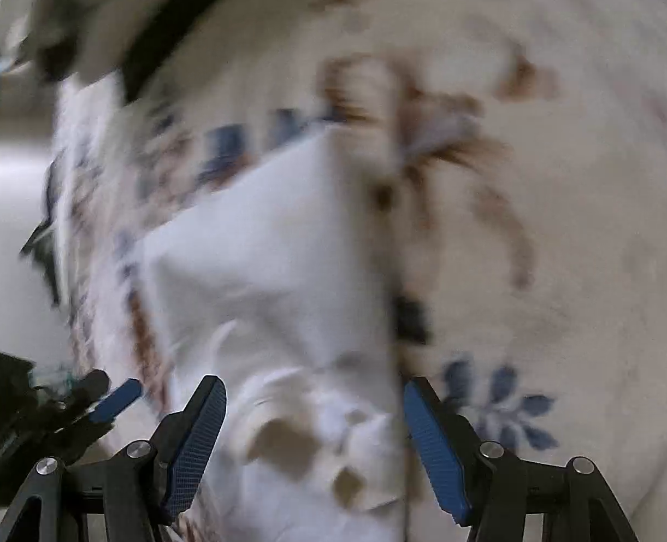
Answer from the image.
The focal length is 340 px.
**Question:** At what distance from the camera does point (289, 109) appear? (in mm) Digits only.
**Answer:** 188

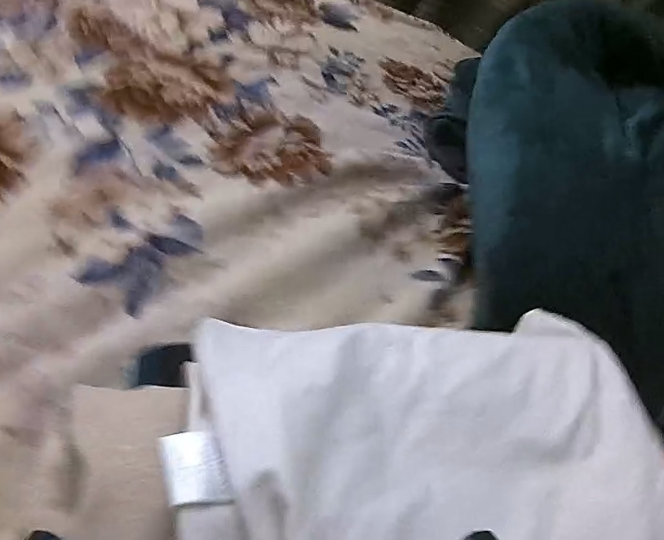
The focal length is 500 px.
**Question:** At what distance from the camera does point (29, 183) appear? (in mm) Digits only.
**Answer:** 393

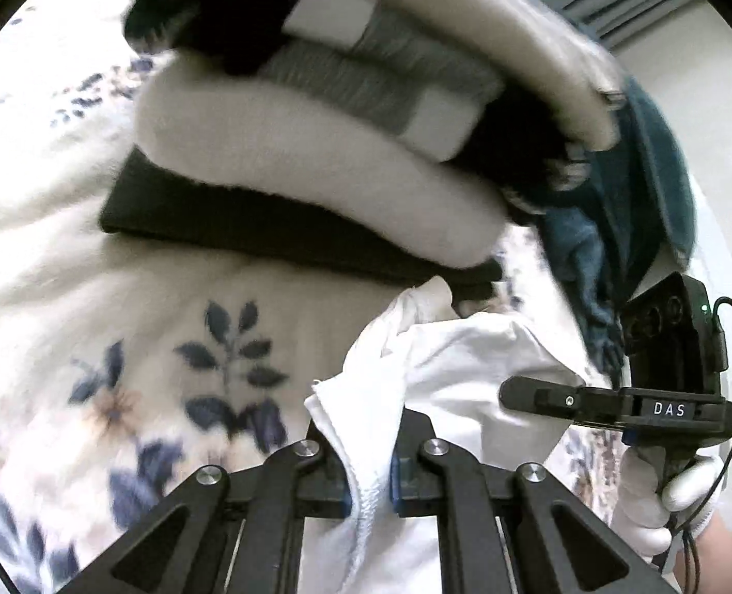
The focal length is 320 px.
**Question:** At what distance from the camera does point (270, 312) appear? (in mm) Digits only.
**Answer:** 197

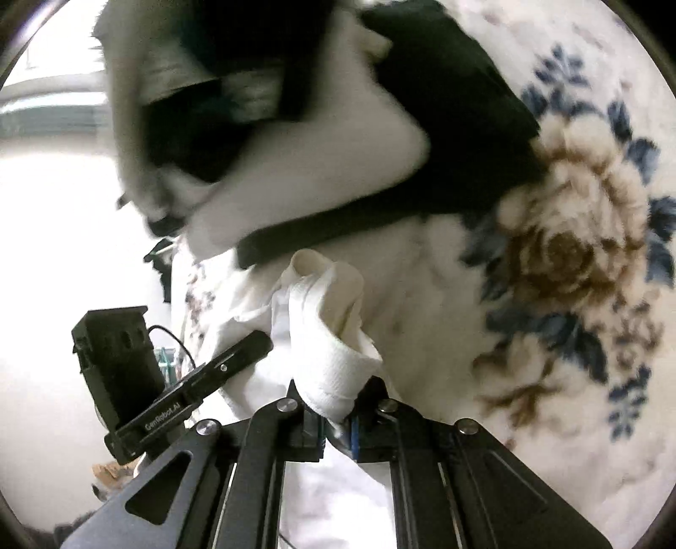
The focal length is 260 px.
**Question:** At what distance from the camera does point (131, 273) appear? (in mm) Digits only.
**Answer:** 1437

